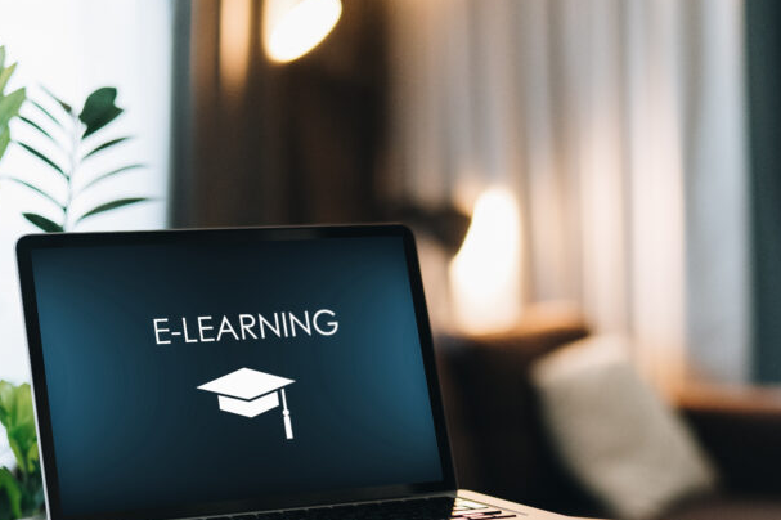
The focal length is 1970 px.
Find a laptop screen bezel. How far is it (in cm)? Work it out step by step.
Location: (248, 502)
Edges: (28, 348), (438, 394)
Size in pixels = sqrt((438 - 28)**2 + (394 - 348)**2) = 413 px
Physical size ~ 29.8 cm
Depth = focal length * physical size / size in pixels = 1970 * 29.8 / 413 = 142.1 cm
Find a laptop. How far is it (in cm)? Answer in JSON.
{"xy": [254, 411], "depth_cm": 144.5}
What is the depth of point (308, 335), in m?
1.476
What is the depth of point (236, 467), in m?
1.433
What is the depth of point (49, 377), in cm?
140.0
